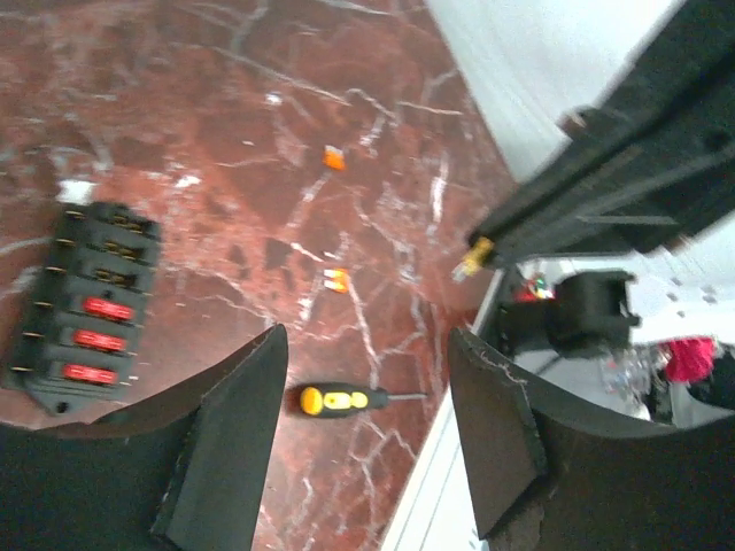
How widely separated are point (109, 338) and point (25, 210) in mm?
81

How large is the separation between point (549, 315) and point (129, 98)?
427 millimetres

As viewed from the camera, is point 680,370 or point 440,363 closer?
point 440,363

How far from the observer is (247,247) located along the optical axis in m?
0.309

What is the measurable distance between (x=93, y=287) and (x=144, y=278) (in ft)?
0.073

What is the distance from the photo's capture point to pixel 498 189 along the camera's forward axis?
628 mm

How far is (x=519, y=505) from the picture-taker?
0.257 ft

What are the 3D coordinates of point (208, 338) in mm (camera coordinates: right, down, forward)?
(-99, 38, 276)

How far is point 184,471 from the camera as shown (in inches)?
2.70

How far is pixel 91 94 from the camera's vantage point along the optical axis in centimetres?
25.2

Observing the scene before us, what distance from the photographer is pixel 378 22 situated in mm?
485

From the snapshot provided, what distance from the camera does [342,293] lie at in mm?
368

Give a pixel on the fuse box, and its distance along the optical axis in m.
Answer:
[82,304], 0.200 m

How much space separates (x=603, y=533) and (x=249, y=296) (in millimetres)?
271

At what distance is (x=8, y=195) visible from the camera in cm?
21.5

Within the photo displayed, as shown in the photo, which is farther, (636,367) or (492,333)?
(636,367)

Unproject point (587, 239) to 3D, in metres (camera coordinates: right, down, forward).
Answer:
(0.091, -0.016, 0.186)

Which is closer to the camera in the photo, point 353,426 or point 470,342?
point 470,342
